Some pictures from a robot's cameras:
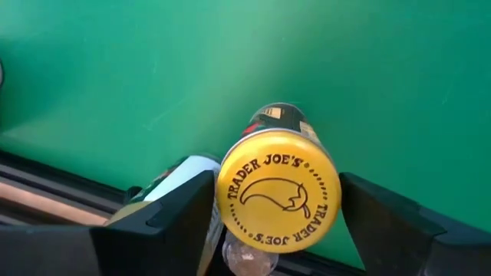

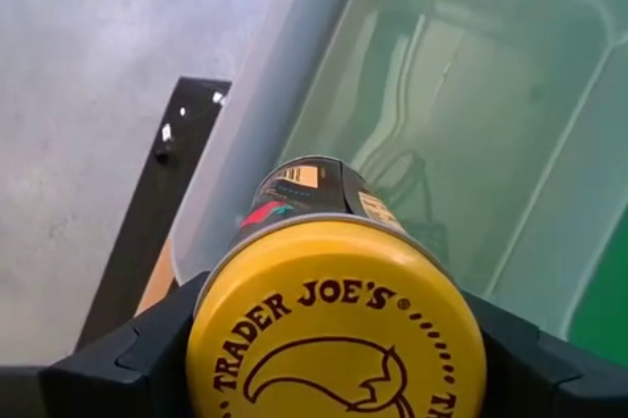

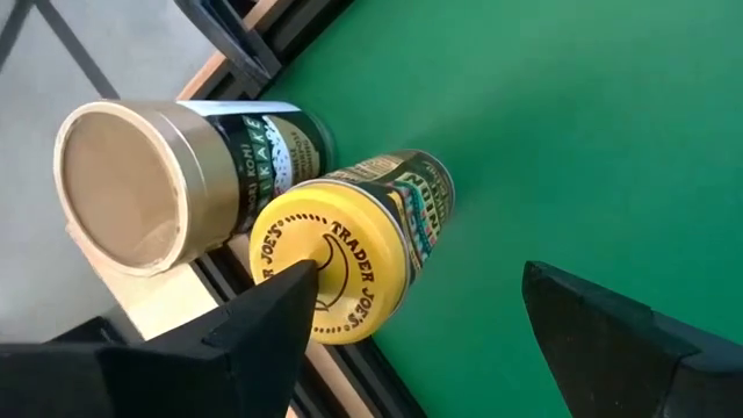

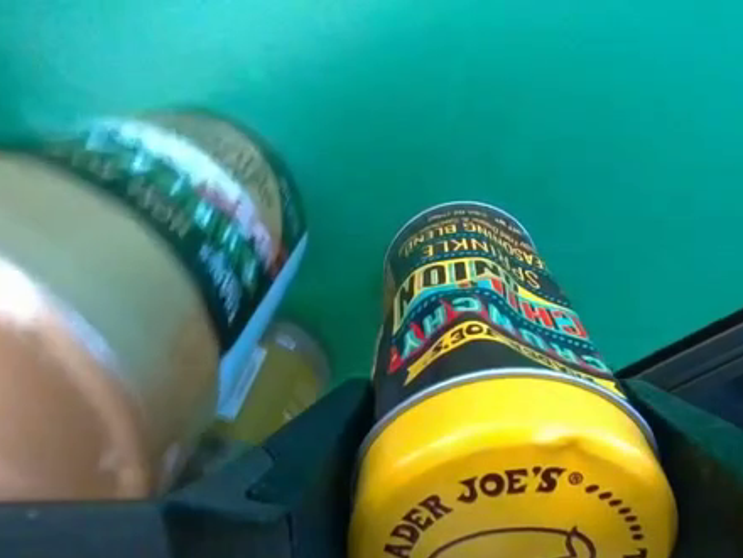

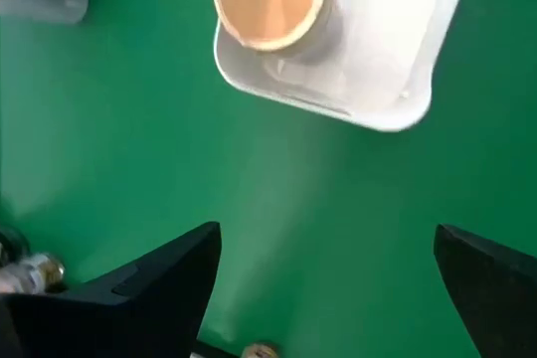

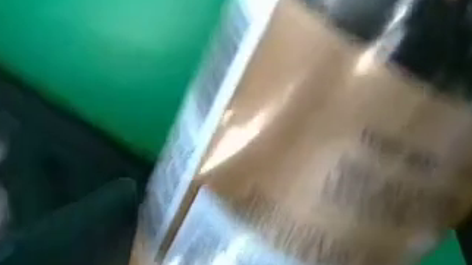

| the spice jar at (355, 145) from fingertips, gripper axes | 0 inches right, 1 inch up, 1 inch back |
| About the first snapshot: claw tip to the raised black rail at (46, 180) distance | 9 inches |
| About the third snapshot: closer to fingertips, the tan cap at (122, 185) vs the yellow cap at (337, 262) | the yellow cap |
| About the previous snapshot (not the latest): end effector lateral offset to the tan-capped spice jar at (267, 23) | 1 inch left |
